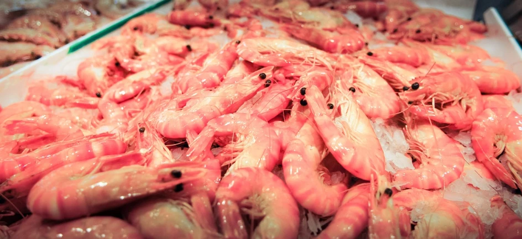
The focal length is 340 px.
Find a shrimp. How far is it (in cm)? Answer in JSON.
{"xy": [105, 185], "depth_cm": 22.4}
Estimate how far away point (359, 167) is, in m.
0.264
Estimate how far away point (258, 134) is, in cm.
28.6
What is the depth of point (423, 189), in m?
0.286
